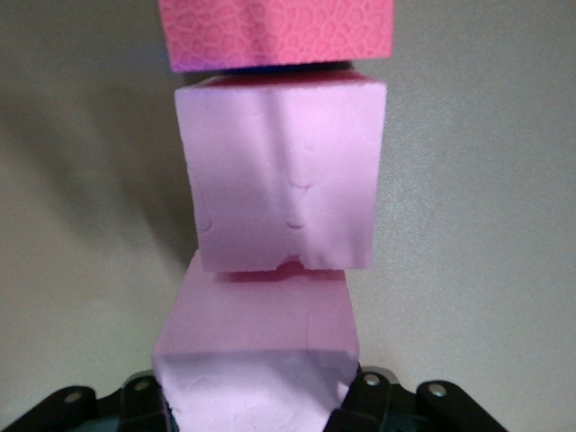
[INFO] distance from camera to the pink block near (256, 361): 112mm.
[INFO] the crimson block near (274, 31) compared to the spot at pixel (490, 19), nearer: The crimson block near (274, 31).
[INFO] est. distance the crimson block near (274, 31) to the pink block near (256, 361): 97mm.
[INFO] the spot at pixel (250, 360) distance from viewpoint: 111mm.
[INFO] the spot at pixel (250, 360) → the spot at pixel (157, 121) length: 113mm.
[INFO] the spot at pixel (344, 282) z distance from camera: 137mm.
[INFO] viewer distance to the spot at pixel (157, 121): 159mm.
